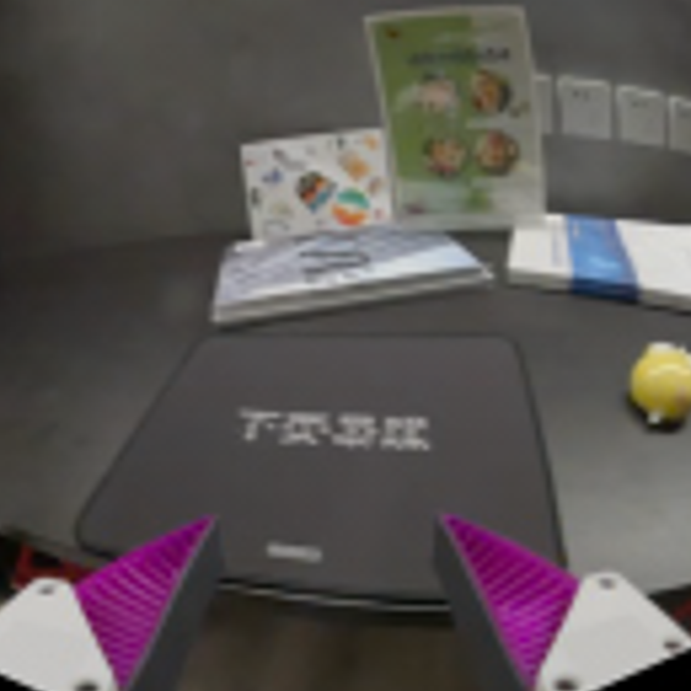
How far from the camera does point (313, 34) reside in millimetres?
582

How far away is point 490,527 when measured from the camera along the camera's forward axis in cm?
24.0

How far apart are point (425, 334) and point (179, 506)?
0.259 metres

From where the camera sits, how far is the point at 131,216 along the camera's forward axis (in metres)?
0.775

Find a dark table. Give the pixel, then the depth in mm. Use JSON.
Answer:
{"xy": [40, 361], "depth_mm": 443}

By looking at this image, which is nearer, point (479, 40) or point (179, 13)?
point (479, 40)

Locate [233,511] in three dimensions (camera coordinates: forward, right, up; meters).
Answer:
(0.265, -0.067, -0.101)

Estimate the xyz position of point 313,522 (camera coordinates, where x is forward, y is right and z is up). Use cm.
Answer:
(25.7, -1.7, -10.2)

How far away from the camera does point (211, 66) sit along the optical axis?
622 mm

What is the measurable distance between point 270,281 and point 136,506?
1.061ft

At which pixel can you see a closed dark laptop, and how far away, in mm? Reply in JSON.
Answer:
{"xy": [350, 441], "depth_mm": 312}

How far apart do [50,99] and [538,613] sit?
3.229 feet

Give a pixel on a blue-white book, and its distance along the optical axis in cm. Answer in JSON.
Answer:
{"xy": [618, 259], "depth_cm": 48.8}

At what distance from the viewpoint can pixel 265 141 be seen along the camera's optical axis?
0.643 m

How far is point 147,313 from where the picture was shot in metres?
0.518

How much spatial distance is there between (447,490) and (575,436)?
106 millimetres

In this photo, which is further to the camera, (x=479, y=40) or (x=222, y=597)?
(x=479, y=40)

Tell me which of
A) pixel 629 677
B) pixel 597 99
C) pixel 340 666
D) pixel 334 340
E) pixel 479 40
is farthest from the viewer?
pixel 340 666

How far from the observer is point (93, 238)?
2.649 ft

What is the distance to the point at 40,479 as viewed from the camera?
11.40 inches
